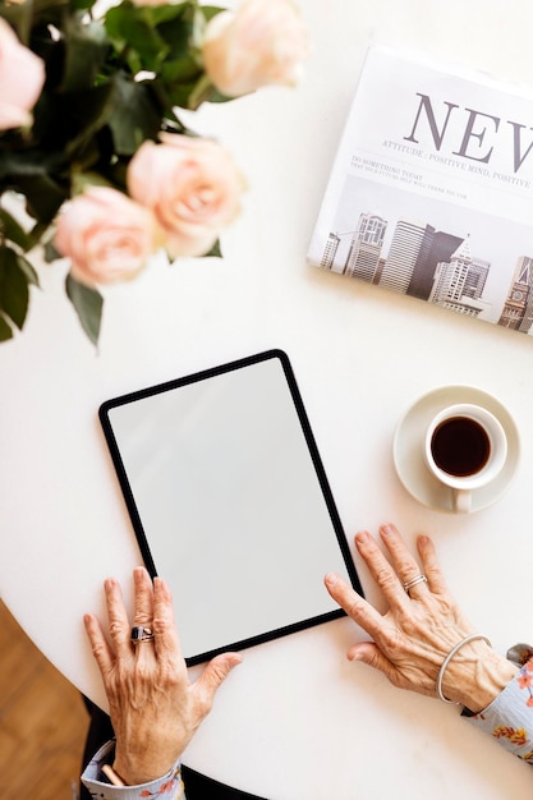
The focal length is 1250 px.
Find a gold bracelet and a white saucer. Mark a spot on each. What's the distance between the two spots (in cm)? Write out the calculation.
Gold bracelet: at (450, 658), depth: about 109.8 cm
White saucer: at (416, 455), depth: about 109.7 cm
Difference across the image: about 18.2 cm
Depth difference = 109.8 - 109.7 = 0.1 cm
Distance = sqrt(difference across the image^2 + depth difference^2) = sqrt(18.2^2 + 0.1^2) = 18.2 cm
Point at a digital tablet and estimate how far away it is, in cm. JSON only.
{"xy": [230, 501], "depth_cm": 110.0}
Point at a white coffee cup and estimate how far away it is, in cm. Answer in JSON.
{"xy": [465, 450], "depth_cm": 108.6}
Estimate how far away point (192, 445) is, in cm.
109.9
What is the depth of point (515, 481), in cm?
110.5
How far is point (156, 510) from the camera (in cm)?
109.7
